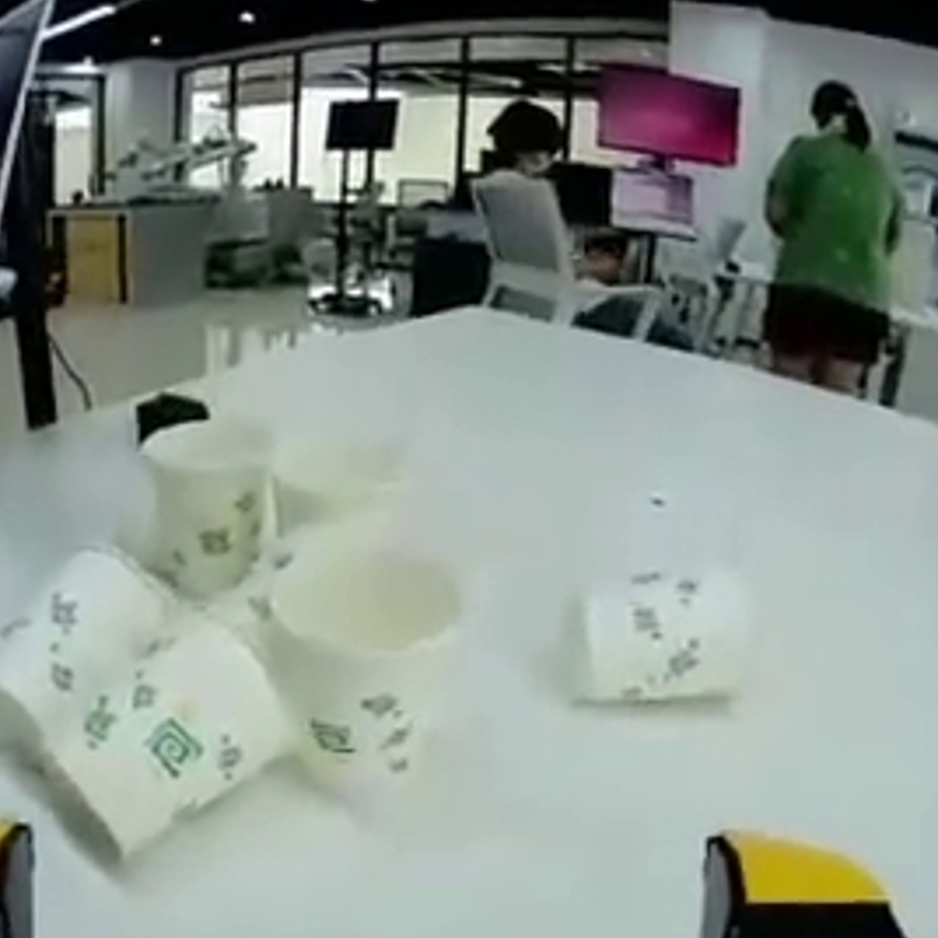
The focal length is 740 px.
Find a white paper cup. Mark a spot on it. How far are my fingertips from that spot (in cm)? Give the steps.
Where the fingertips would meet: at (426, 788), depth: about 12.8 cm
White paper cup: at (365, 614), depth: about 29.0 cm
Ahead = object depth - fingertip depth = 29.0 - 12.8 = 16.2 cm
Right of the fingertips: about -1.1 cm
Down from the fingertips: about -0.5 cm
Total distance = sqrt(ahead^2 + right^2 + down^2) = sqrt(16.2^2 + (-1.1)^2 + (-0.5)^2) = 16.2 cm
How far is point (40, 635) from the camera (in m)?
0.277
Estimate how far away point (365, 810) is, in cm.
27.5
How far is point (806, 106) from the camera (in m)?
3.733
